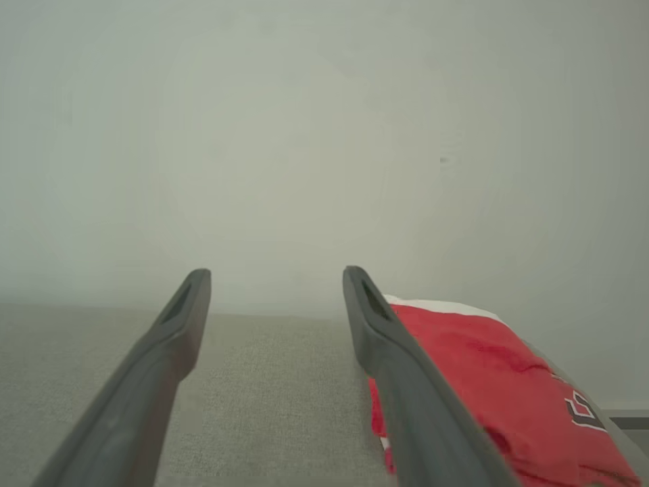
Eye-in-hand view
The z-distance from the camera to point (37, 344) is 30.9cm.
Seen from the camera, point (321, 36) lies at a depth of 48.3cm.
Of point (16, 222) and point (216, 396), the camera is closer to point (216, 396).
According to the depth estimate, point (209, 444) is 23.7cm from the camera.
